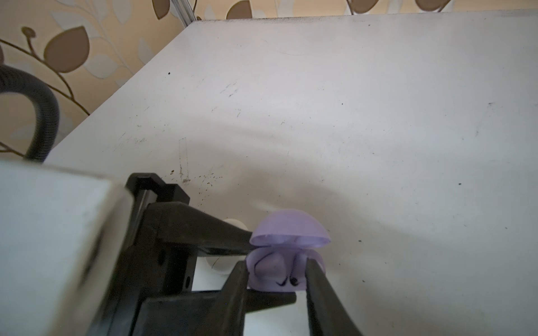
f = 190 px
Input: In the gripper's frame of reference, is the charging case near 290,225 up or down from the jaws' axis, and how much?
Output: Jog 1.1 cm up.
